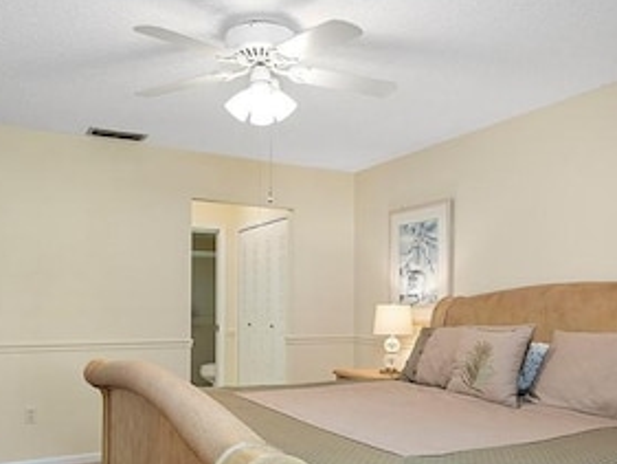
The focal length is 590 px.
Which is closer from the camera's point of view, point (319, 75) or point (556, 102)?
point (319, 75)

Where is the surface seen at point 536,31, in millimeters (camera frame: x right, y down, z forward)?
(982, -845, 2729)

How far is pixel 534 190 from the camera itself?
12.2 ft

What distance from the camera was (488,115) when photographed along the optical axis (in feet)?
12.7

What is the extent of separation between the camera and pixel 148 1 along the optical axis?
94.1 inches

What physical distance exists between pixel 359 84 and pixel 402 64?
0.51m

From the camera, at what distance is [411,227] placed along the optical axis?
4656 mm

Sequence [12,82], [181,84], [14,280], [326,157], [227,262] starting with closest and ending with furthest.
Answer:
1. [181,84]
2. [12,82]
3. [14,280]
4. [326,157]
5. [227,262]

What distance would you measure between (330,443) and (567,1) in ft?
6.33

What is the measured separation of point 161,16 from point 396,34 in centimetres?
101

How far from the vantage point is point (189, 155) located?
4.72 meters

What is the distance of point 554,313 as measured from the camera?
3.28 m

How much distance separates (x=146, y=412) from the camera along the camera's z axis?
7.30ft

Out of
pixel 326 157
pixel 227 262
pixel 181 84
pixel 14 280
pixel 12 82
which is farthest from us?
pixel 227 262

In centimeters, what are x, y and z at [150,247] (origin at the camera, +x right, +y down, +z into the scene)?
(-122, 14, 450)

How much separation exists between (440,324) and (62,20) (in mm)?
2823

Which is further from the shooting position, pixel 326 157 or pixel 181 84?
pixel 326 157

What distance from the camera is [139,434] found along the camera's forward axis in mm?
2295

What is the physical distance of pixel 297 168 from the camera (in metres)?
5.20

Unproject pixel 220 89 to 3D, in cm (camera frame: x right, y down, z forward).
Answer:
(-50, -78, 341)

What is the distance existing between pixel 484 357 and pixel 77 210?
2.97 metres

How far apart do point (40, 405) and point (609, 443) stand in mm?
3566

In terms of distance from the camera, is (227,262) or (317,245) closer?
(317,245)
